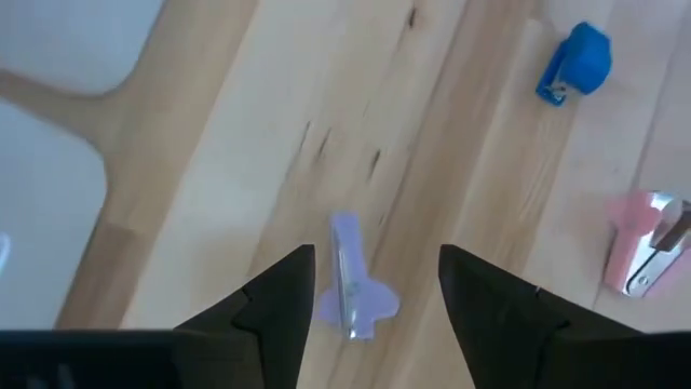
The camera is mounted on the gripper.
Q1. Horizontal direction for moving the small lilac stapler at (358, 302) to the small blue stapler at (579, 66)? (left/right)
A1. right

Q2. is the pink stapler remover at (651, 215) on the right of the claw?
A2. yes

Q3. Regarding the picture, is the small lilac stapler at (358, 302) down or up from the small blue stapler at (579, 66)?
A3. down

